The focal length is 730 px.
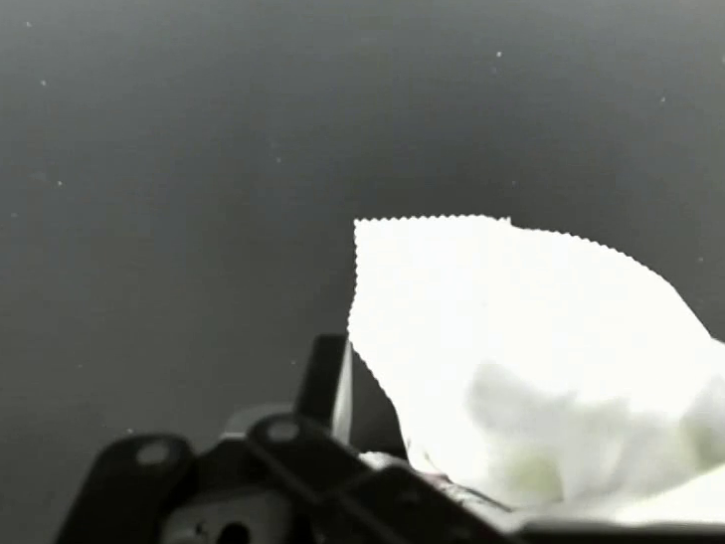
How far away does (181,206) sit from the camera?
9.71 inches

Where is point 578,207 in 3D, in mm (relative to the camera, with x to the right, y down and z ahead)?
(72, -22, 240)

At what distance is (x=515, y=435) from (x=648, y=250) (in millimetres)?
81

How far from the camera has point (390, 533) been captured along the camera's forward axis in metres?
0.085

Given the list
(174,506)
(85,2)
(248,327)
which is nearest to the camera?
(174,506)

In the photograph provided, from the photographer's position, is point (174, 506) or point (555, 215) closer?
point (174, 506)

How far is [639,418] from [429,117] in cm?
11.2

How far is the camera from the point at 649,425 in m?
0.196

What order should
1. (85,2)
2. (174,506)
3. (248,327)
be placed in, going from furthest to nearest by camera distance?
1. (248,327)
2. (85,2)
3. (174,506)

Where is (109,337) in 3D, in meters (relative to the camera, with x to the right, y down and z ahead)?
(-0.088, 0.023, 0.262)

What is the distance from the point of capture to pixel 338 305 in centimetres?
25.5

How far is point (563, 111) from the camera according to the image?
23.1 centimetres

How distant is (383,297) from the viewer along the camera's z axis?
0.248 meters

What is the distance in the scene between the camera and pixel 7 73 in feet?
0.777

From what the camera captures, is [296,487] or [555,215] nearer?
[296,487]

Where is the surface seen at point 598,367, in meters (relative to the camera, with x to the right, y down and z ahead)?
(0.069, 0.028, 0.209)

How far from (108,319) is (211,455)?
15.6 cm

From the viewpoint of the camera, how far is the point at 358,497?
92 millimetres

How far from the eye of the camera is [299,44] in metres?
0.229

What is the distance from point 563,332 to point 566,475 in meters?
0.043

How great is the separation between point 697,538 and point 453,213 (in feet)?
0.528

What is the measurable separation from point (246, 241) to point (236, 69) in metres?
0.056

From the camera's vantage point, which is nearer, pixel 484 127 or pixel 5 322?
pixel 484 127
